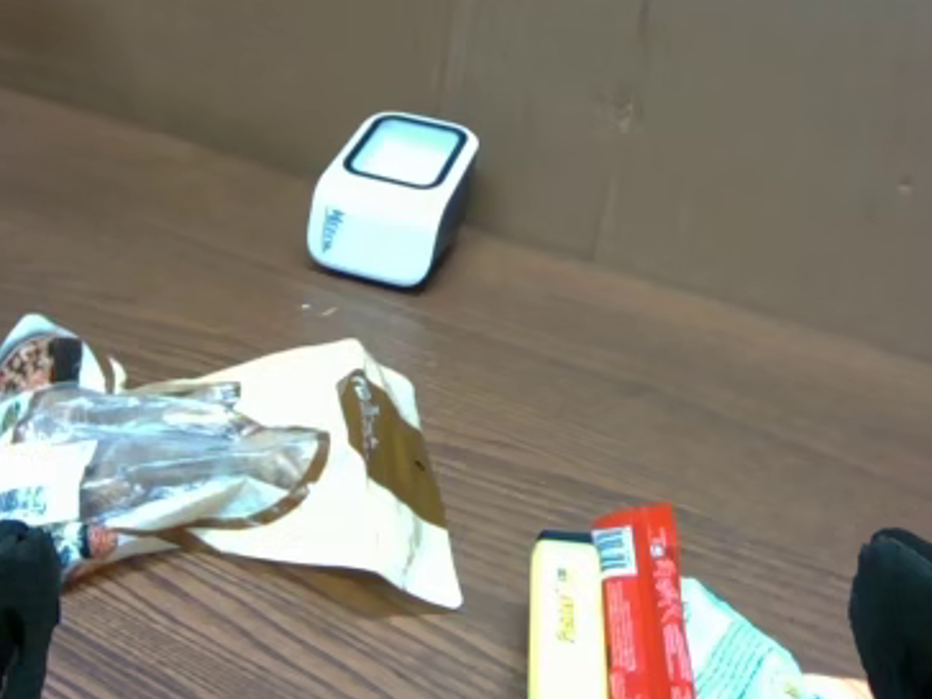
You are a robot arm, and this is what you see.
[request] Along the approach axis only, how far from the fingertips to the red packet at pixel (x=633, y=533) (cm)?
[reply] 18.3
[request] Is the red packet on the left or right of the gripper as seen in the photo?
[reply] right
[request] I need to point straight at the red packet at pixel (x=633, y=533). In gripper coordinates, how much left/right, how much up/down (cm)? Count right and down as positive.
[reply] [6.8, 16.3]
